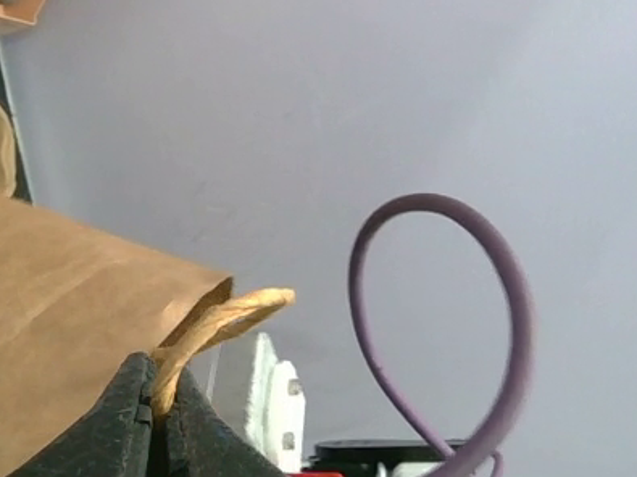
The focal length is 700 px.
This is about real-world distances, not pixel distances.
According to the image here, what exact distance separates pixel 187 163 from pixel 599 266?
43.0cm

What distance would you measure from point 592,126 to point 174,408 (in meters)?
0.677

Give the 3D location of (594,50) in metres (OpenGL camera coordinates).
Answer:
(0.241, 0.168, -0.705)

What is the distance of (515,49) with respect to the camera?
71.6 centimetres

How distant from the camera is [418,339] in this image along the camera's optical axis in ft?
2.550

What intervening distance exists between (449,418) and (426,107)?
12.97 inches

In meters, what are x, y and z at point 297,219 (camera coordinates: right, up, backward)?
(-0.026, 0.020, -0.778)

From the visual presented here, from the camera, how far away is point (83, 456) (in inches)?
3.26

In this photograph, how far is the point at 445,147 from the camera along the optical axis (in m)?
0.741

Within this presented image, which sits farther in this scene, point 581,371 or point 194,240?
point 194,240

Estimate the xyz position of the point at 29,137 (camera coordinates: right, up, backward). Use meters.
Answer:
(-0.355, 0.127, -0.820)

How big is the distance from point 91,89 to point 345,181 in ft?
1.035

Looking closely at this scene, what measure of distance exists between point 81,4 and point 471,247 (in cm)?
50.7

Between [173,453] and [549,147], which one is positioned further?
[549,147]

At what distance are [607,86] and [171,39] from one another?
1.411 ft

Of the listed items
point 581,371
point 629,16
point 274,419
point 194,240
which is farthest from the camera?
point 194,240

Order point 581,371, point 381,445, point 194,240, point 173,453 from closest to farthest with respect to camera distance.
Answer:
point 173,453
point 381,445
point 581,371
point 194,240

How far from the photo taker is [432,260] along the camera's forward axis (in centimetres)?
76.1

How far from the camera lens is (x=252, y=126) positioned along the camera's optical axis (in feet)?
2.529

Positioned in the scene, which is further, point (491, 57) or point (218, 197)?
point (218, 197)

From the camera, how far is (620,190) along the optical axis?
72.0 cm

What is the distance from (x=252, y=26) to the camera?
0.754 m

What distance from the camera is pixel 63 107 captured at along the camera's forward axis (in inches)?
31.76
